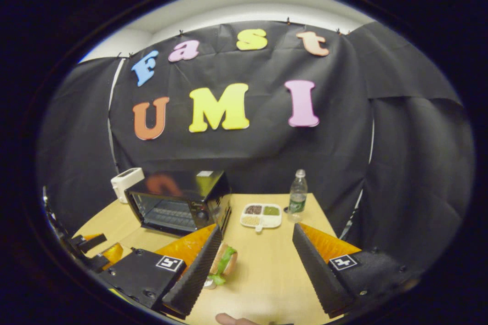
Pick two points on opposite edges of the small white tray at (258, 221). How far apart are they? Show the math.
Real size ~ 15.9 cm
Opposite edges: (240, 216), (281, 219)
Size in pixels = sqrt((281 - 240)**2 + (219 - 216)**2) = 41 px
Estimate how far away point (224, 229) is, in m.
0.483
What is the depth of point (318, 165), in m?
0.772
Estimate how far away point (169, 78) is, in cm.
66.9
